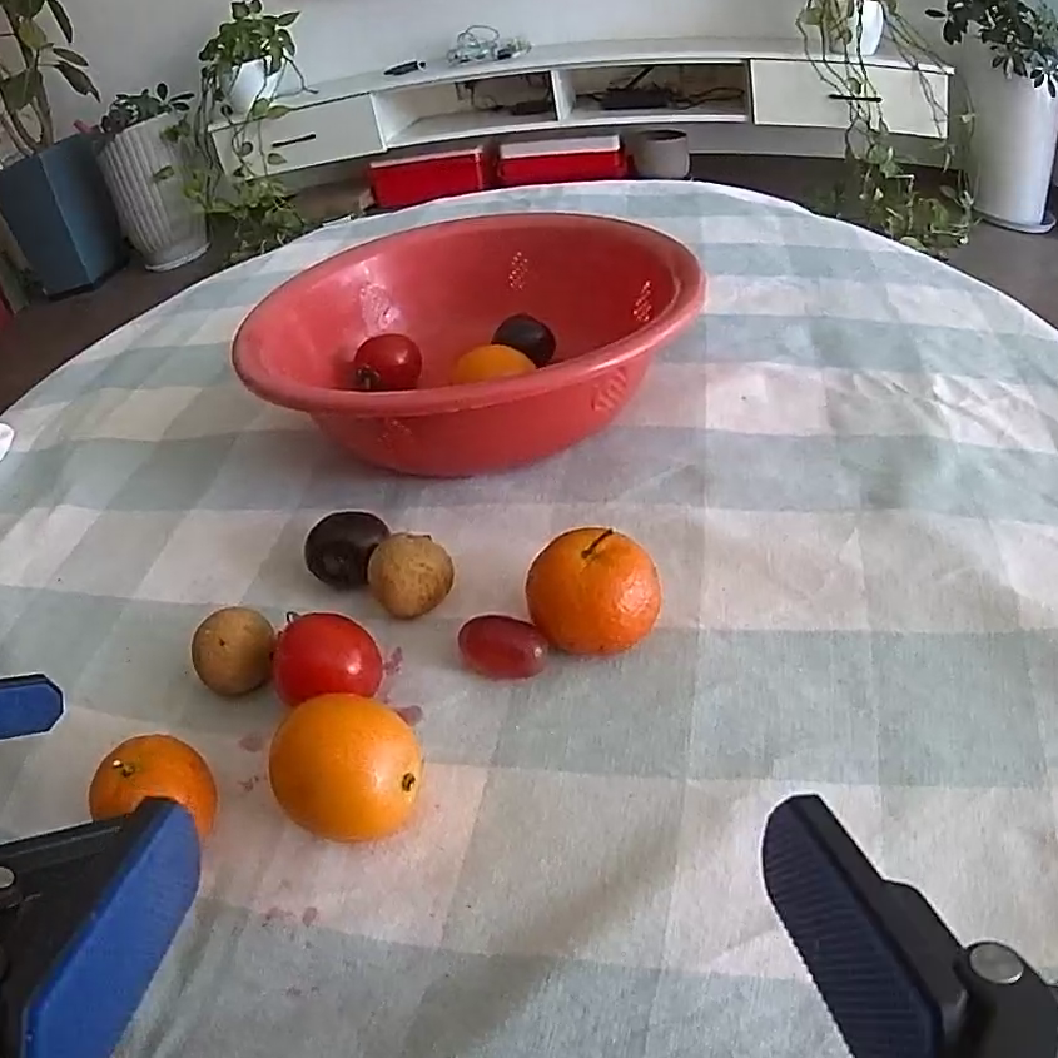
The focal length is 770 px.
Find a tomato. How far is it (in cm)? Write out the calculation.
Position in the image: (326, 654)
Opposite edges: (273, 662), (378, 650)
Apparent span = √((378 - 273)² + (662 - 650)²) = 106 px
Physical span ≈ 3.1 cm
Distance from the camera = focal length · physical span / apparent span = 770 · 3.1 / 106 = 22.5 cm
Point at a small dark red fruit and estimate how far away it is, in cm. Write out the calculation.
Position in the image: (500, 649)
Opposite edges: (457, 641), (546, 653)
Apparent span = √((546 - 457)² + (653 - 641)²) = 90 px
Physical span ≈ 2.7 cm
Distance from the camera = focal length · physical span / apparent span = 770 · 2.7 / 90 = 23.1 cm
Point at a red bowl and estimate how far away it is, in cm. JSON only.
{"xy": [611, 287], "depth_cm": 33.8}
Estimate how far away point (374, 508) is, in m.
0.295
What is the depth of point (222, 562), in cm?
29.0
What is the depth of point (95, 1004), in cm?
7.2
